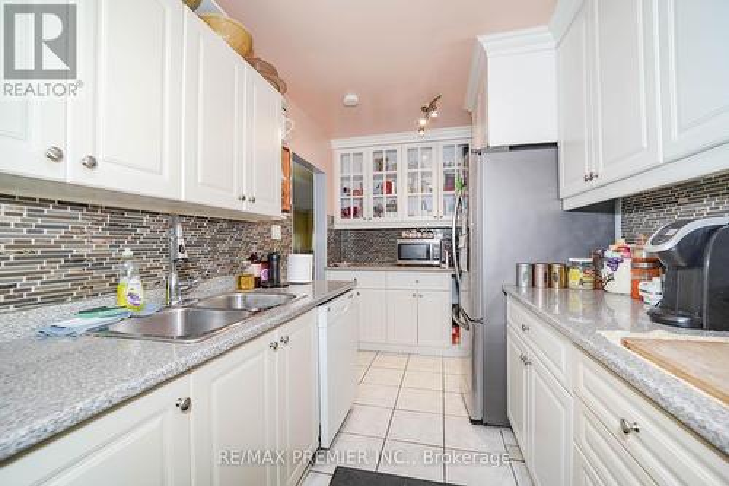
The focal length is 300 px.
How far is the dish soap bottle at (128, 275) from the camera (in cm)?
116.8
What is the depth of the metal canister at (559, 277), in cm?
171.4
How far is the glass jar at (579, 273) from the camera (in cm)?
166.8
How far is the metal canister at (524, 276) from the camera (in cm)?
178.5
